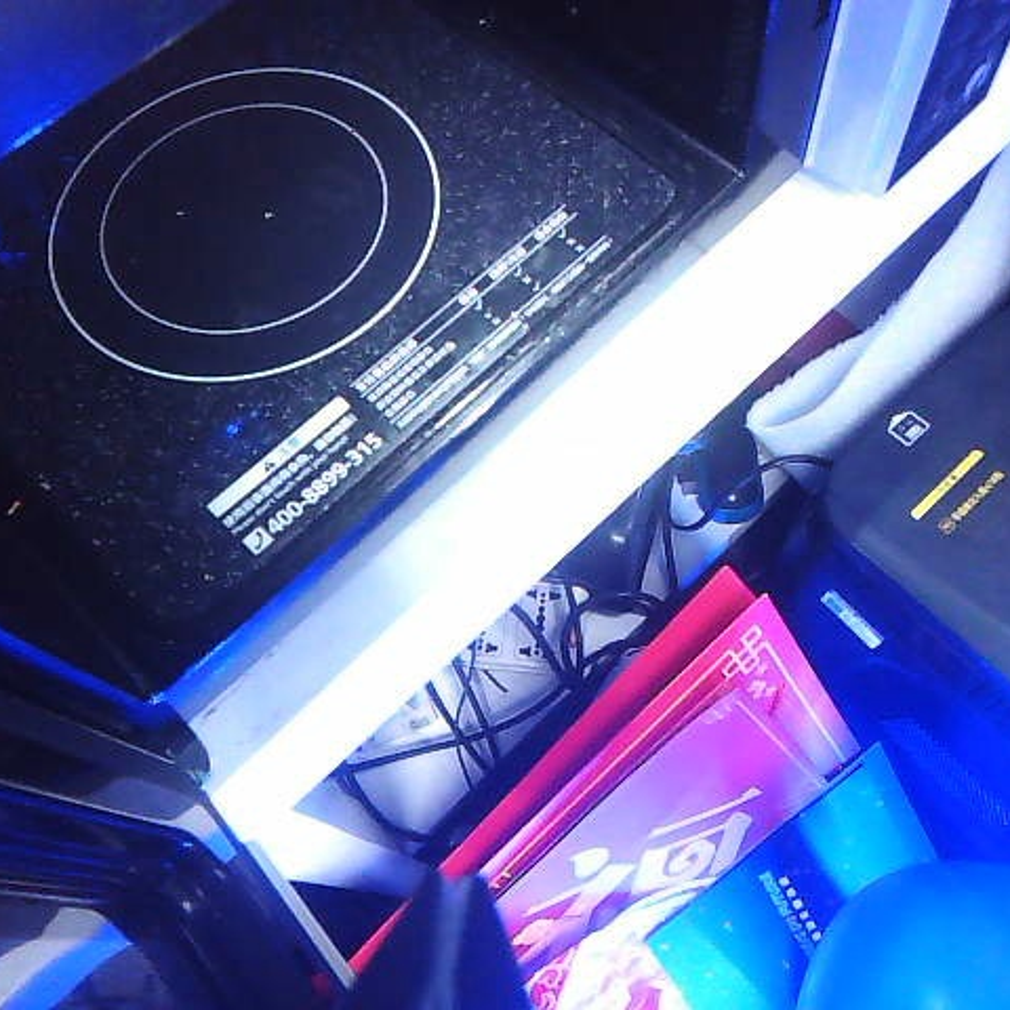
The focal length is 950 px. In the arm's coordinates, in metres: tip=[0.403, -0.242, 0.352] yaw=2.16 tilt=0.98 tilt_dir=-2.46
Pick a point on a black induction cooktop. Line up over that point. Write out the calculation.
Black induction cooktop: pixel (259, 316)
Where the gripper would land: (599, 961)
Gap right in the image ~ -0.129 m
Gap up in the image ~ 0.221 m
Image right, in the arm's axes = (cos(yaw), sin(yaw)) = (cos(2.16), sin(2.16)) = (-0.556, 0.831)
Image up, in the arm's axes = (-sin(yaw), cos(yaw)) = (-0.831, -0.556)
Move = gap right * image right + gap up * image up = -0.129 * (-0.556, 0.831) + 0.221 * (-0.831, -0.556) = (-0.112, -0.230) m
New position = tip + move = (0.403, -0.242) + (-0.112, -0.230) = (0.291, -0.472) m
Distance to move = sqrt((-0.112)**2 + (-0.230)**2) = 0.256 m
Lined up already (within 0.02 m)? 0.256 >= 0.02, so no
